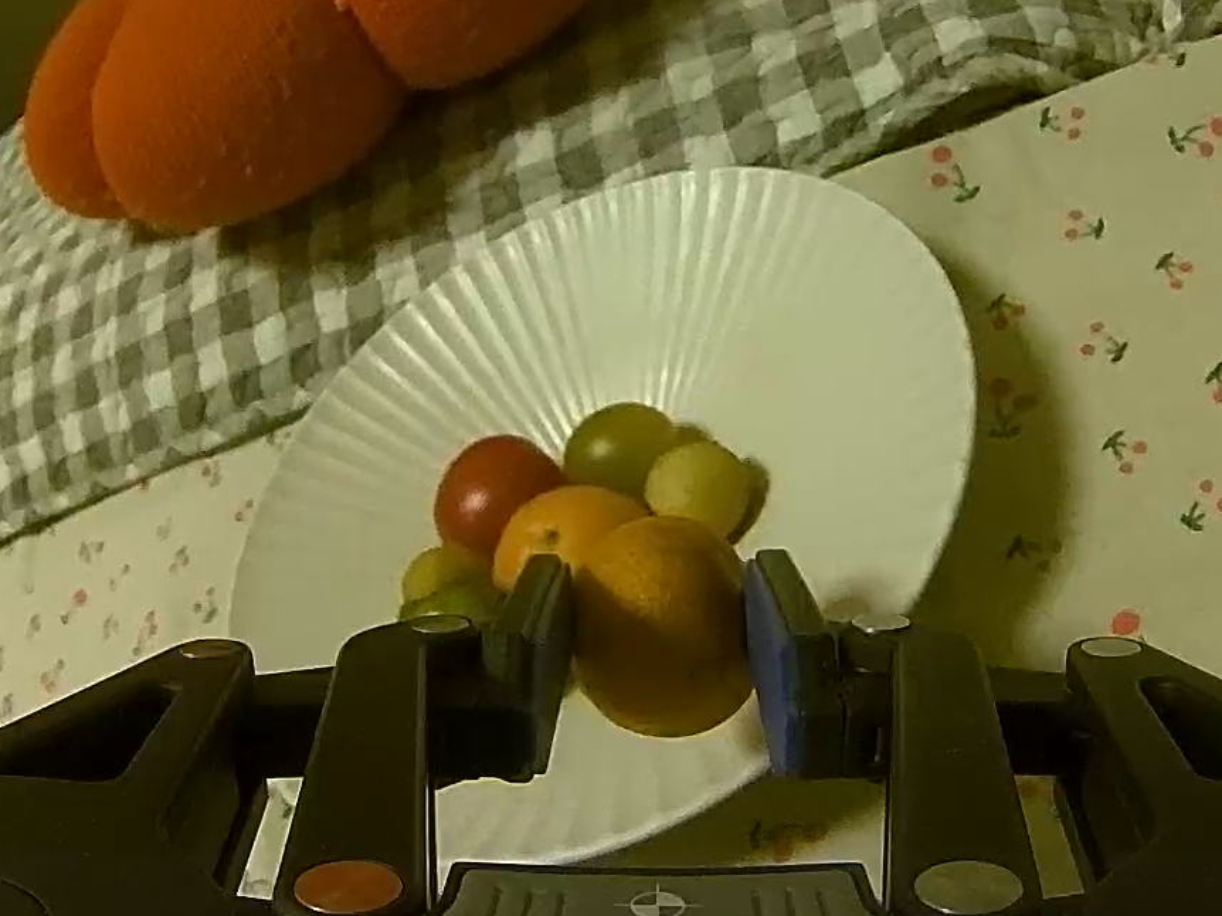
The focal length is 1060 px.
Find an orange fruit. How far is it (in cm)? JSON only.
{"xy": [655, 594], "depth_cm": 13.0}
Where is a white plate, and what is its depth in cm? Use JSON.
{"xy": [766, 306], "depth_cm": 29.1}
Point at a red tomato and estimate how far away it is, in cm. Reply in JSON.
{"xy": [498, 472], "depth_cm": 27.8}
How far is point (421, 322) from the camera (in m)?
0.342
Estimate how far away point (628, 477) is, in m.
0.272
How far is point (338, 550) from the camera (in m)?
0.297
